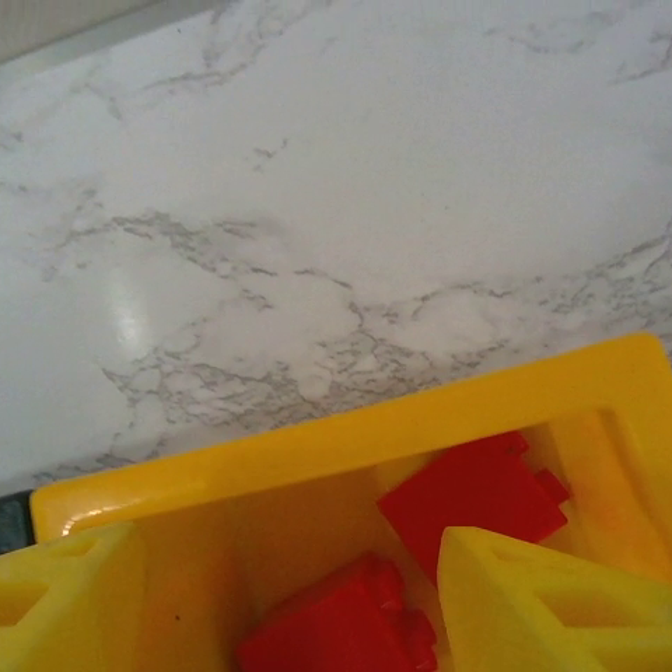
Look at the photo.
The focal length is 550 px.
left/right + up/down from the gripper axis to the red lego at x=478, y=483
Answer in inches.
1.9 to the right, then 0.8 down
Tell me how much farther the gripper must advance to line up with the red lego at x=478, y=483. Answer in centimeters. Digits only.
4.4
